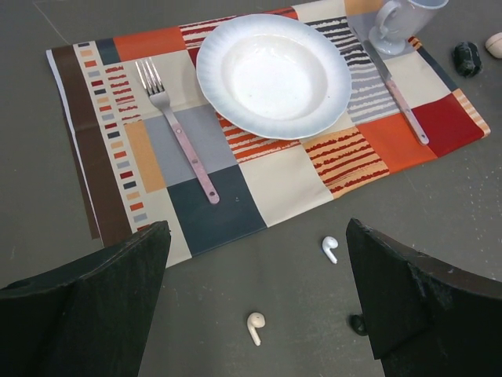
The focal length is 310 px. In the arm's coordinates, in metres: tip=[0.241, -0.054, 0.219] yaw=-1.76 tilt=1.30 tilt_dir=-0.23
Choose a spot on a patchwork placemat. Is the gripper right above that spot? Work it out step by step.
Patchwork placemat: pixel (236, 204)
Spot straight below the gripper: (229, 284)
Gap right in the image ≈ 0.004 m
Gap up in the image ≈ 0.091 m
Image right, in the arm's axes = (cos(yaw), sin(yaw)) = (cos(-1.76), sin(-1.76)) = (-0.188, -0.982)
Image up, in the arm's axes = (-sin(yaw), cos(yaw)) = (0.982, -0.188)
Move = gap right * image right + gap up * image up = 0.004 * (-0.188, -0.982) + 0.091 * (0.982, -0.188) = (0.089, -0.021) m
Goal = tip + move = (0.241, -0.054) + (0.089, -0.021) = (0.330, -0.075) m
Length of the move = sqrt(0.089^2 + (-0.021)^2) = 0.091 m
Lined up (within 0.02 m)? 0.091 >= 0.02, so no
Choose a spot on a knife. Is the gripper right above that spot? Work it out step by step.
Knife: pixel (396, 94)
Spot straight below the gripper: (229, 284)
Gap right in the image ≈ 0.244 m
Gap up in the image ≈ 0.285 m
Image right, in the arm's axes = (cos(yaw), sin(yaw)) = (cos(-1.76), sin(-1.76)) = (-0.188, -0.982)
Image up, in the arm's axes = (-sin(yaw), cos(yaw)) = (0.982, -0.188)
Move = gap right * image right + gap up * image up = 0.244 * (-0.188, -0.982) + 0.285 * (0.982, -0.188) = (0.234, -0.293) m
Goal = tip + move = (0.241, -0.054) + (0.234, -0.293) = (0.475, -0.347) m
Length of the move = sqrt(0.234^2 + (-0.293)^2) = 0.375 m
Lined up (within 0.02 m)? 0.375 >= 0.02, so no
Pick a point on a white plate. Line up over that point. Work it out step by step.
White plate: pixel (228, 47)
Spot straight below the gripper: (229, 284)
Gap right in the image ≈ -0.018 m
Gap up in the image ≈ 0.305 m
Image right, in the arm's axes = (cos(yaw), sin(yaw)) = (cos(-1.76), sin(-1.76)) = (-0.188, -0.982)
Image up, in the arm's axes = (-sin(yaw), cos(yaw)) = (0.982, -0.188)
Move = gap right * image right + gap up * image up = -0.018 * (-0.188, -0.982) + 0.305 * (0.982, -0.188) = (0.303, -0.040) m
Goal = tip + move = (0.241, -0.054) + (0.303, -0.040) = (0.544, -0.094) m
Length of the move = sqrt(0.303^2 + (-0.040)^2) = 0.306 m
Lined up before moving (within 0.02 m)? 0.306 >= 0.02, so no
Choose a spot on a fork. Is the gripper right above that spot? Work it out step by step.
Fork: pixel (184, 150)
Spot straight below the gripper: (229, 284)
Gap right in the image ≈ -0.063 m
Gap up in the image ≈ 0.153 m
Image right, in the arm's axes = (cos(yaw), sin(yaw)) = (cos(-1.76), sin(-1.76)) = (-0.188, -0.982)
Image up, in the arm's axes = (-sin(yaw), cos(yaw)) = (0.982, -0.188)
Move = gap right * image right + gap up * image up = -0.063 * (-0.188, -0.982) + 0.153 * (0.982, -0.188) = (0.162, 0.033) m
Goal = tip + move = (0.241, -0.054) + (0.162, 0.033) = (0.403, -0.021) m
Length of the move = sqrt(0.162^2 + 0.033^2) = 0.165 m
Lined up (within 0.02 m)? 0.165 >= 0.02, so no
